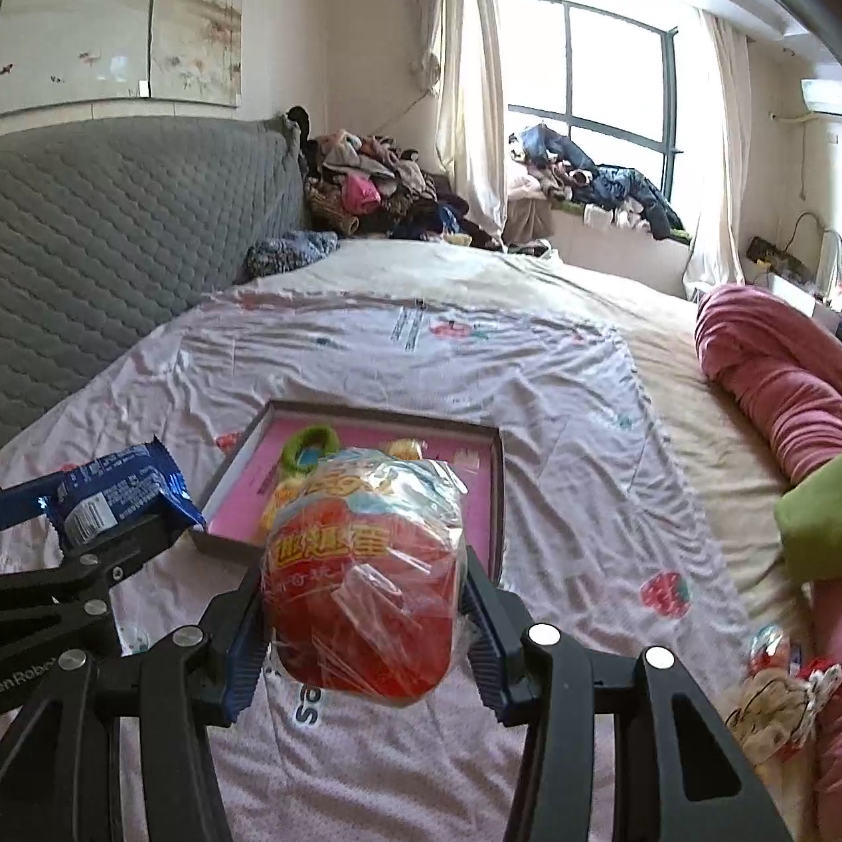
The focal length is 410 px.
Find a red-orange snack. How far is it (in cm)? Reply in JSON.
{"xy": [365, 558], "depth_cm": 8.0}
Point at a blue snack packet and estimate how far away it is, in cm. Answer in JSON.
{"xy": [114, 489], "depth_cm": 15.9}
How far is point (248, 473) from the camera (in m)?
0.474
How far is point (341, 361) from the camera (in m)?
0.657
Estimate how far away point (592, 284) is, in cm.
115.2
